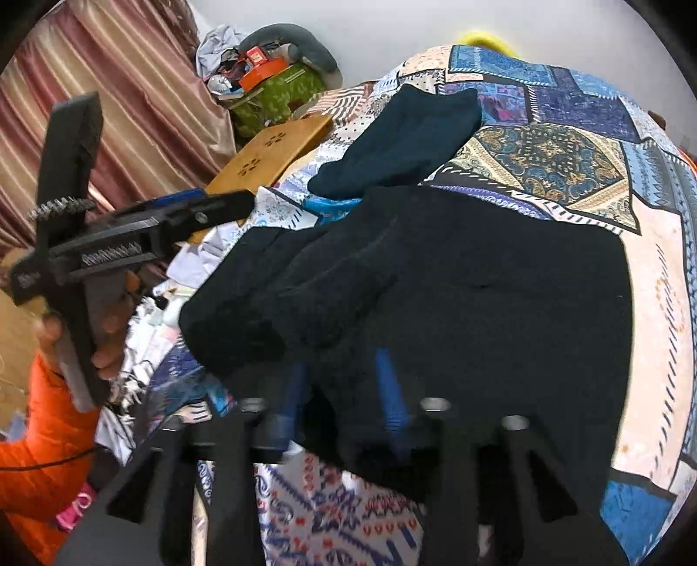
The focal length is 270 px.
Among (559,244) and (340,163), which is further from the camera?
(340,163)

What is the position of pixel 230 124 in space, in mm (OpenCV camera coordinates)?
(-695, -1041, 1367)

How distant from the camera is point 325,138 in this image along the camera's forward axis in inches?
28.27

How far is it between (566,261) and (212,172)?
1781 millimetres

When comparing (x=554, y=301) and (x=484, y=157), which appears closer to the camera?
(x=554, y=301)

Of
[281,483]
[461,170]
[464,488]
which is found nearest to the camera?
[464,488]

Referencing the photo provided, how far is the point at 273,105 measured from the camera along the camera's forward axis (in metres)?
1.20

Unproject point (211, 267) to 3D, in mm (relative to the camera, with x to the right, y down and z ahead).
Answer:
(-266, -45, 510)

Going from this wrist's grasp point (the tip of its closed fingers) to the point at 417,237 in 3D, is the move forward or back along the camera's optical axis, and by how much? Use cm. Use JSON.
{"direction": "forward", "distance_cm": 6.4}

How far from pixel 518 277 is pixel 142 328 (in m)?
0.88

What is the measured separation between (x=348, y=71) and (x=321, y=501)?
5.992 feet

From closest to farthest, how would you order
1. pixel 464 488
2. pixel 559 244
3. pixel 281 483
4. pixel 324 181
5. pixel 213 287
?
pixel 464 488 < pixel 281 483 < pixel 559 244 < pixel 213 287 < pixel 324 181

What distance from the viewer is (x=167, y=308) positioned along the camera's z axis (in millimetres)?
454

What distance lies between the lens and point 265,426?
0.07 metres

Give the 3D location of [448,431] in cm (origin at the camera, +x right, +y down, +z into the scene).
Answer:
(3.0, 4.0, 6.3)

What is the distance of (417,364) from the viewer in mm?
133

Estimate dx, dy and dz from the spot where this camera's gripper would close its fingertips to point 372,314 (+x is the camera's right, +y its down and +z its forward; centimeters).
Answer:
(1.8, -2.1, 3.7)

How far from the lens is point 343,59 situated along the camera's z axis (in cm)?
116.7

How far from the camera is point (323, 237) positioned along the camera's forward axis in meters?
0.29

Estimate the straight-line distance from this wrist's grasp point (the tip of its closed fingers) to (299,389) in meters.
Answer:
0.04

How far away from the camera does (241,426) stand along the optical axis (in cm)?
6.6

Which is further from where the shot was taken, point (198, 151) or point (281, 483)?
point (198, 151)

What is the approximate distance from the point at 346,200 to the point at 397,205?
0.18m

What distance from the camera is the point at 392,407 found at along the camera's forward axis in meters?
0.08

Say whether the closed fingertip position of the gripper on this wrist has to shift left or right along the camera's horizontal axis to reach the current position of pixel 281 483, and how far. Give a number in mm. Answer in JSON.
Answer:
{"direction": "left", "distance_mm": 31}

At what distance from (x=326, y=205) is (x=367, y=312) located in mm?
267

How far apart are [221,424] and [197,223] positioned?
0.10m
